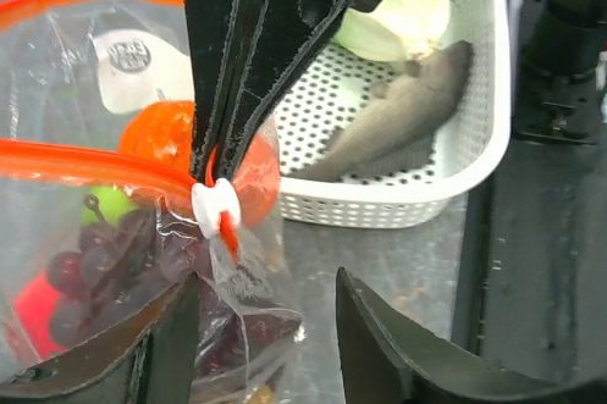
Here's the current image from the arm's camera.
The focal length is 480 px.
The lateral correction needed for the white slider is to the left.
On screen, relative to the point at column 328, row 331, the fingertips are higher.
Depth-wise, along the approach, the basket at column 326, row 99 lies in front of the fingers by 31cm.
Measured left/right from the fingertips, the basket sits 6cm to the right.
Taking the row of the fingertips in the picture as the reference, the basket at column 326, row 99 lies above it.
